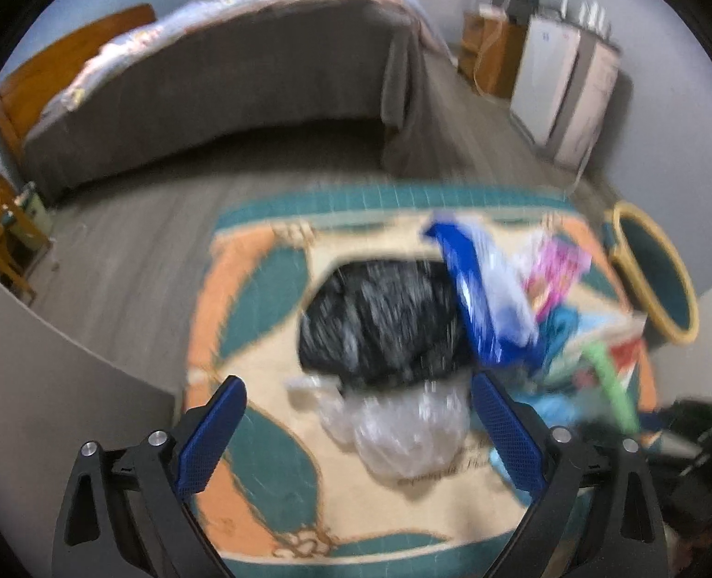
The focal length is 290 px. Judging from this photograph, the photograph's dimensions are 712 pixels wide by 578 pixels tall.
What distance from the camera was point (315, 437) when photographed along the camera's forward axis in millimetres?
200

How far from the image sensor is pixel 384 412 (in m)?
0.171

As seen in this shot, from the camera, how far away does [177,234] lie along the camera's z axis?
0.641 metres

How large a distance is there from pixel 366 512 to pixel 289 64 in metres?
0.826

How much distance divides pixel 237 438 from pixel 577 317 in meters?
0.315

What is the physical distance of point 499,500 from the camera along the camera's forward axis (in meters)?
0.161

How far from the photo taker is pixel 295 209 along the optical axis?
0.317 m

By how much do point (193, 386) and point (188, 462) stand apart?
0.188 meters

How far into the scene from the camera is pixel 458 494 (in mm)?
170

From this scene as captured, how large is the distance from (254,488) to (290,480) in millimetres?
31

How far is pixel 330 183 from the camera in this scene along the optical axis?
71.4 cm

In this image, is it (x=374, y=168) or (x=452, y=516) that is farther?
(x=374, y=168)

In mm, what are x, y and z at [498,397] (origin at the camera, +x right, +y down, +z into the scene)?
(50, 38, 86)

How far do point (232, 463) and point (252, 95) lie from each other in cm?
79.6

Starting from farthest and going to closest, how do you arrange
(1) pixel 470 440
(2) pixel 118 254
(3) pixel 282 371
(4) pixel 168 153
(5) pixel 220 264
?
1. (4) pixel 168 153
2. (2) pixel 118 254
3. (5) pixel 220 264
4. (3) pixel 282 371
5. (1) pixel 470 440

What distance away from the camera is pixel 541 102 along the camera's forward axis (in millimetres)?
731

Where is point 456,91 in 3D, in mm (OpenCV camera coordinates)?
(537, -1075, 1199)

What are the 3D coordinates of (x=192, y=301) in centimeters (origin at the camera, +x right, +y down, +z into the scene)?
(-35.0, 2.5, 53.9)

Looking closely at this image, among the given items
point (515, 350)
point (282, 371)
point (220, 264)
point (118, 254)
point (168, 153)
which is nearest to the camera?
point (515, 350)

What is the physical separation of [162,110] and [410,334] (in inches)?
37.89

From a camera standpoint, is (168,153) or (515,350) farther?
(168,153)

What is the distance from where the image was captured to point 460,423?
0.531 feet

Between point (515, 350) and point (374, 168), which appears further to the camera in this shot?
point (374, 168)
